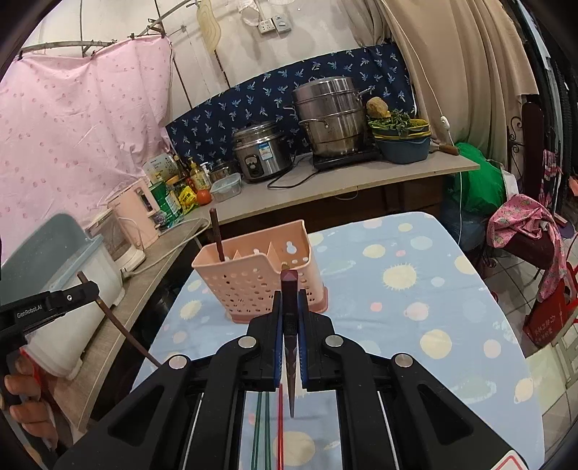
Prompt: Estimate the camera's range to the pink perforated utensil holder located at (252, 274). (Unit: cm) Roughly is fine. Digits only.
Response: 32

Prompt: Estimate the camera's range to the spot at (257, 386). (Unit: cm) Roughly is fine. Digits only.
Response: 6

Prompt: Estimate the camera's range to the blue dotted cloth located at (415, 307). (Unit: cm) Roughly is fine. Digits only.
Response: 30

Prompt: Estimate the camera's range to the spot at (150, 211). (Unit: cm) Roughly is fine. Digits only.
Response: 76

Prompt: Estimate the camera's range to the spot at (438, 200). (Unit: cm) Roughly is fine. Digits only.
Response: 78

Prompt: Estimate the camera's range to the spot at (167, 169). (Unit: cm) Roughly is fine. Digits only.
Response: 114

